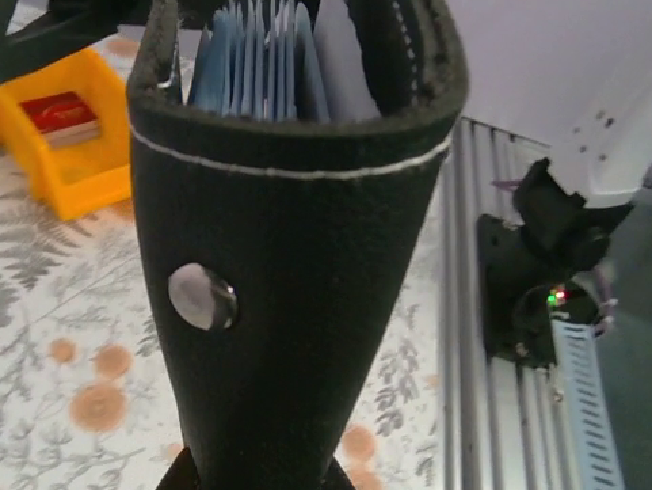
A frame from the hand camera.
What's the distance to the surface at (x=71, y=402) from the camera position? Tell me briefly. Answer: Its depth is about 40.4 centimetres.
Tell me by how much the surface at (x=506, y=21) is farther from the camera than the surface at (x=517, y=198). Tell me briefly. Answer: Approximately 19.2 centimetres.
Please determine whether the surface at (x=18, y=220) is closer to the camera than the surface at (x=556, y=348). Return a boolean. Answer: True
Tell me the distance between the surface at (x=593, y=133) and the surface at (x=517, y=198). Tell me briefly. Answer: 10.3 centimetres
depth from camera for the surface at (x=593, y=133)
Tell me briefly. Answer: I'd say 50.0 centimetres.
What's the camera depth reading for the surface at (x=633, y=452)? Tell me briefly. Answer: Estimated at 54.7 centimetres.
